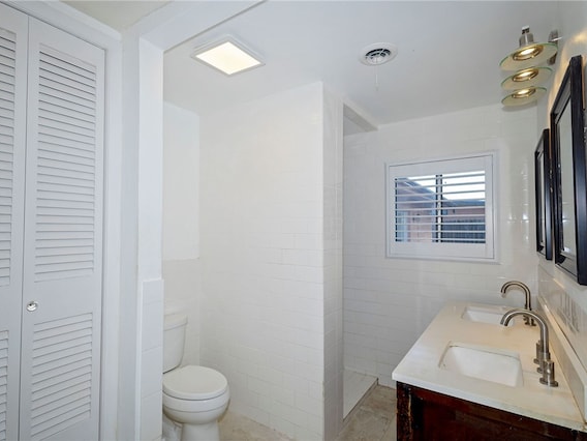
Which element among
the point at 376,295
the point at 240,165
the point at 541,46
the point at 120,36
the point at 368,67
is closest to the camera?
the point at 541,46

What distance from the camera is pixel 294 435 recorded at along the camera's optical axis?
2.22 meters

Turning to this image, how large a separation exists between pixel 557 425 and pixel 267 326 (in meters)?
1.69

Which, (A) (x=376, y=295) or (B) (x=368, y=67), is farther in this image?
(A) (x=376, y=295)

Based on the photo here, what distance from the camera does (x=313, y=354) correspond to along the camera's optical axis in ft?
7.08

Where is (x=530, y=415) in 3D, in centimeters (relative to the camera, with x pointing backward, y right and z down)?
(-107, 76, 62)

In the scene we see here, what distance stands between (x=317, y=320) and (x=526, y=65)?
5.60 feet

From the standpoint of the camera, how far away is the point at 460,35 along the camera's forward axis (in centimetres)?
164

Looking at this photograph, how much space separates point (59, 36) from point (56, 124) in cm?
38

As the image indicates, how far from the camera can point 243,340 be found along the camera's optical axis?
2508 mm

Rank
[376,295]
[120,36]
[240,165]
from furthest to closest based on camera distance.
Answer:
1. [376,295]
2. [240,165]
3. [120,36]

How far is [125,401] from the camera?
5.08 feet

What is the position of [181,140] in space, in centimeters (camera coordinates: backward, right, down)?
(-269, -91, -65)

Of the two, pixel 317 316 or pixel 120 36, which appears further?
pixel 317 316

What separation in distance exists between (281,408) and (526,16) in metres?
2.60

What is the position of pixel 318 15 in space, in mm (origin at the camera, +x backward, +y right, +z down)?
(-1499, 114, -928)

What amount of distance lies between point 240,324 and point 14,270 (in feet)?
5.04

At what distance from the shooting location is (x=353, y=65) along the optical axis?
195 centimetres

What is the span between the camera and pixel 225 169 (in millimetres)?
2628

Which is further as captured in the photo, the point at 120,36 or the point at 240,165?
the point at 240,165

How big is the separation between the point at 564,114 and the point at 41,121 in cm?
207

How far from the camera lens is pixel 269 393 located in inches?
92.4

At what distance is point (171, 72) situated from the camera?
6.81 ft
